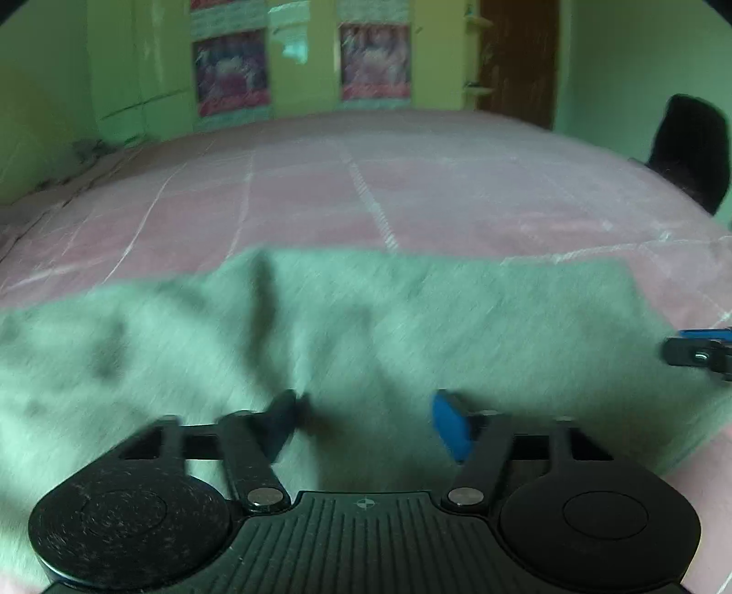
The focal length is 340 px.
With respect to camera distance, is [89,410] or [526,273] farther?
[526,273]

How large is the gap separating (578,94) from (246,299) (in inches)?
120.73

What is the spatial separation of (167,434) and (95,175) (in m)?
1.057

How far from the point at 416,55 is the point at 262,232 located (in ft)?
5.933

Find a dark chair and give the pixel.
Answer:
(691, 146)

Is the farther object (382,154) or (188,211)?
(382,154)

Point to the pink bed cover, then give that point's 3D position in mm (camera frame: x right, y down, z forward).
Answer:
(412,192), at (60, -153, 405)

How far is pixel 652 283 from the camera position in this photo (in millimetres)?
255

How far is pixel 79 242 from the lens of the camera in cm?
36.8

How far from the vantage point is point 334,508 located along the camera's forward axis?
0.060 m

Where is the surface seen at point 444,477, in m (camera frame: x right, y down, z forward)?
(0.033, 0.067, 0.128)

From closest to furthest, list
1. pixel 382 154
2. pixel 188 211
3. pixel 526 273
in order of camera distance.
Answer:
pixel 526 273
pixel 188 211
pixel 382 154

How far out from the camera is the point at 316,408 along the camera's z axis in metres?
0.165

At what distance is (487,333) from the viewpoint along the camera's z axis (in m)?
0.203

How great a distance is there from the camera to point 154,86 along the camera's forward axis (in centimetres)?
122.3

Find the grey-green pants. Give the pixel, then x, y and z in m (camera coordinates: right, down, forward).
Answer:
(412, 320), at (0.030, 0.003, 0.213)

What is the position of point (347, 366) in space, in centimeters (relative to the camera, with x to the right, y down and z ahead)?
(-0.9, 2.8, 18.6)

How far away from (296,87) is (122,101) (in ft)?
3.163

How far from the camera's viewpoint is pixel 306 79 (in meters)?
1.454

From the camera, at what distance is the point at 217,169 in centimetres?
52.8
